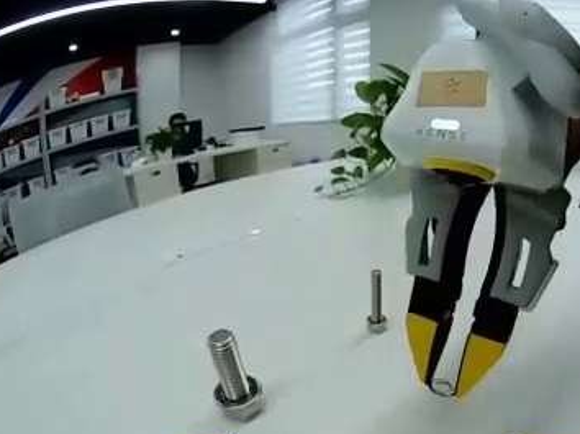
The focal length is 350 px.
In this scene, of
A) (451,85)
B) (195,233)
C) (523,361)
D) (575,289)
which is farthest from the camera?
(195,233)

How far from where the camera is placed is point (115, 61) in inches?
181.01

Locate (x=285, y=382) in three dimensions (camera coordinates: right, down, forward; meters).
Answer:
(-0.007, 0.130, 0.254)

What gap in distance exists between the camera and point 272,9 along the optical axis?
171.00 inches

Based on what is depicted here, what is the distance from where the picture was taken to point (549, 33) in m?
0.075

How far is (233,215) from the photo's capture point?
2.584 ft

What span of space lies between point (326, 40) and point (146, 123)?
9.821 ft

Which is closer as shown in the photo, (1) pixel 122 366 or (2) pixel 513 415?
(2) pixel 513 415

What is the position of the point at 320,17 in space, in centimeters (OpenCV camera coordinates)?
(21.9, -243.7, 369.4)

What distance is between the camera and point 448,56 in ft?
0.352

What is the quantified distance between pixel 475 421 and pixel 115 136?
563.0 centimetres

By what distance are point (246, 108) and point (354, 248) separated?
4968 millimetres

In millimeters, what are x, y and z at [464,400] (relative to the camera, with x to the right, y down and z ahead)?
(125, 131, 202)

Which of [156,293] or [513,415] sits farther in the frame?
[156,293]

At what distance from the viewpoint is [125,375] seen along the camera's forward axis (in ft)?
0.915

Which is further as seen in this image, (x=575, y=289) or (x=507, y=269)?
(x=575, y=289)

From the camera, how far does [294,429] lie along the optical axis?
8.03 inches

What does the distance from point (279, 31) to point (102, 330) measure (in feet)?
15.648

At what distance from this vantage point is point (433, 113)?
0.107m

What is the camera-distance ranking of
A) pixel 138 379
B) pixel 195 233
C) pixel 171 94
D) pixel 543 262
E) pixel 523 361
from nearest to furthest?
pixel 543 262 < pixel 523 361 < pixel 138 379 < pixel 195 233 < pixel 171 94

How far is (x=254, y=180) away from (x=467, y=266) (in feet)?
2.986

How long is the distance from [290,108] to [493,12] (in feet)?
14.670

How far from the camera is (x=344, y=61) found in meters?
3.527
